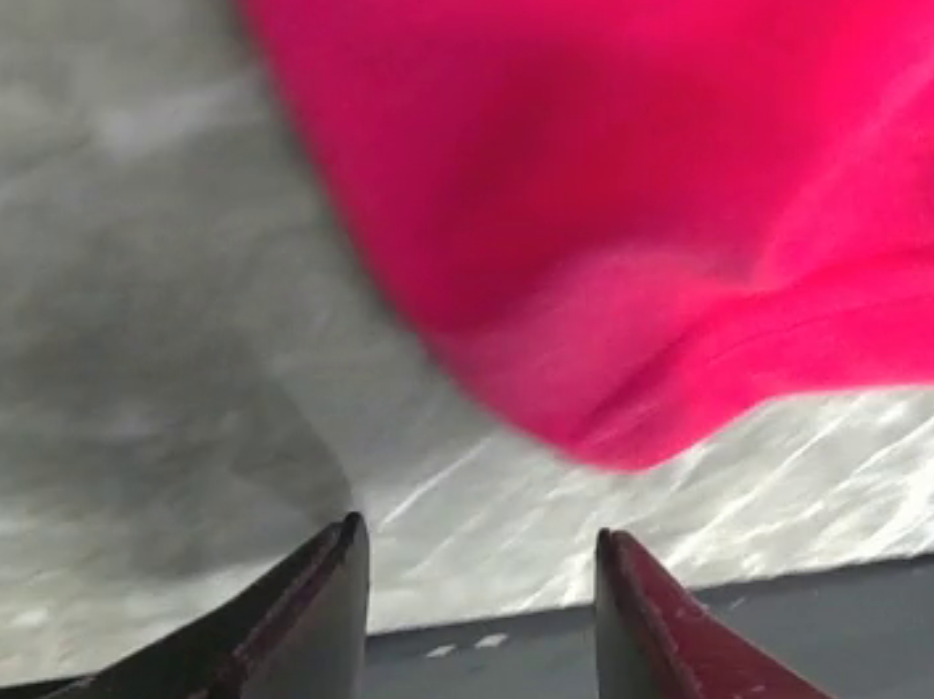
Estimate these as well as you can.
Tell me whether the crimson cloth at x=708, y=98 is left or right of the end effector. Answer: The answer is right.
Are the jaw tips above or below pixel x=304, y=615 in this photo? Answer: The jaw tips appear above pixel x=304, y=615 in the photo.
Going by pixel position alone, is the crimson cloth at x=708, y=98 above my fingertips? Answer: Yes.
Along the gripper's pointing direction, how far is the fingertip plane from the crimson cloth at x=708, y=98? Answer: Still 0.015 meters.
